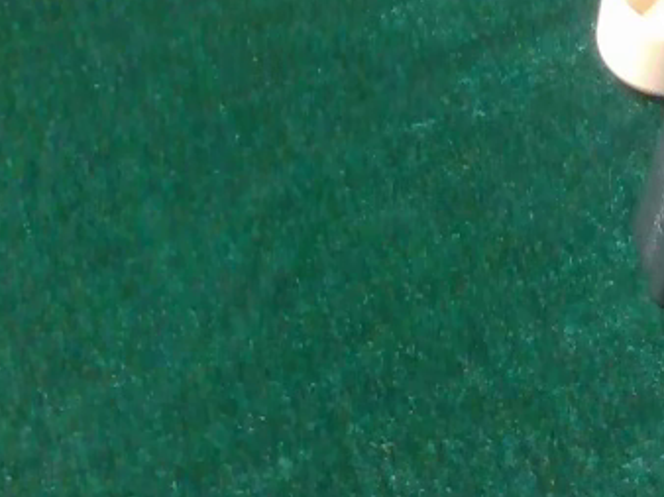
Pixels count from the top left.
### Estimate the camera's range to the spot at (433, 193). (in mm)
The depth is 431 millimetres.

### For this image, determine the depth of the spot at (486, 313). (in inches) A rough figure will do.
About 16 inches.

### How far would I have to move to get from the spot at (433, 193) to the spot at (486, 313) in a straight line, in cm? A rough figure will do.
About 5 centimetres.

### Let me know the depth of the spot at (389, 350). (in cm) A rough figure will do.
Depth: 40 centimetres.

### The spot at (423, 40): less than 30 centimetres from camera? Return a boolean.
False

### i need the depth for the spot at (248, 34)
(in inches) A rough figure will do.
Approximately 19 inches.

